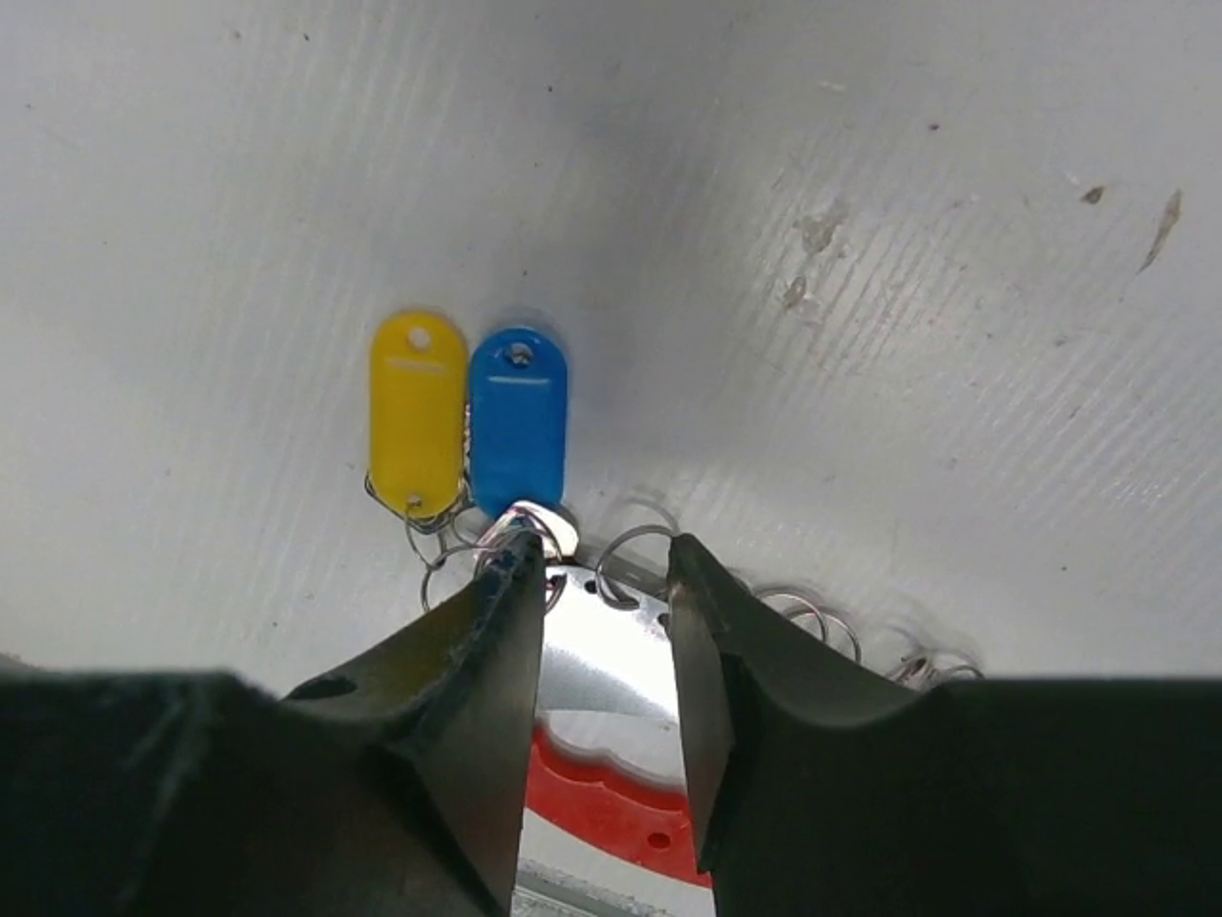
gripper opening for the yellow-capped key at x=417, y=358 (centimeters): 2
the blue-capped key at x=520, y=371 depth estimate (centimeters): 16
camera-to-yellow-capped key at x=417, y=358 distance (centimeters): 17
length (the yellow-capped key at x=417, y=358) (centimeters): 5
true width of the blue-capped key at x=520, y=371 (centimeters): 2
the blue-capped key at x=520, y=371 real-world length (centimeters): 4
